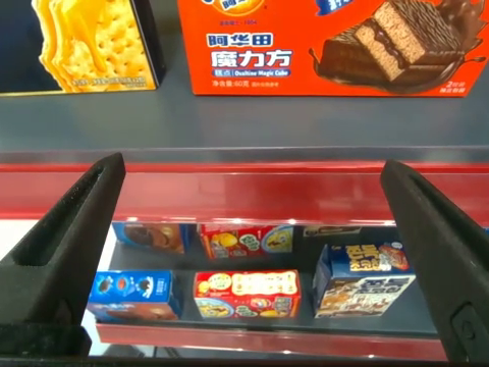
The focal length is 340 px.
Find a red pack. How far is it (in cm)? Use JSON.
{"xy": [233, 294], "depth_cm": 46.8}
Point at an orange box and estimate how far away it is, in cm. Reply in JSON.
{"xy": [272, 47], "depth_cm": 20.5}
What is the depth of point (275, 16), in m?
0.191
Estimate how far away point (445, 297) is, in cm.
9.0
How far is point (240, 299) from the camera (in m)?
0.472
